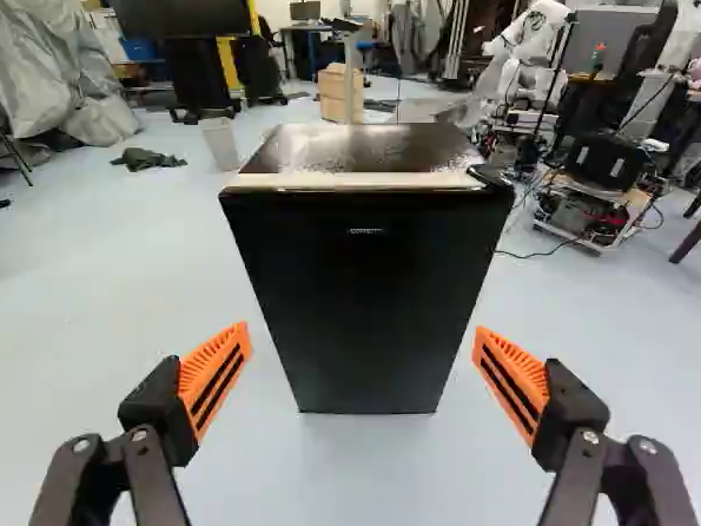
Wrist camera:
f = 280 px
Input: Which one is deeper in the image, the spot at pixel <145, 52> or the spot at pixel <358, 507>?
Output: spot at pixel <145, 52>
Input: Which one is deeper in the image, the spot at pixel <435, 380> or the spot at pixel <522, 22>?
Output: spot at pixel <522, 22>
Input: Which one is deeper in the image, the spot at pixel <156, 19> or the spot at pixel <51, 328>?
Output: spot at pixel <156, 19>
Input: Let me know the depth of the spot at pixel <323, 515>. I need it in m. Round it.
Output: 0.8
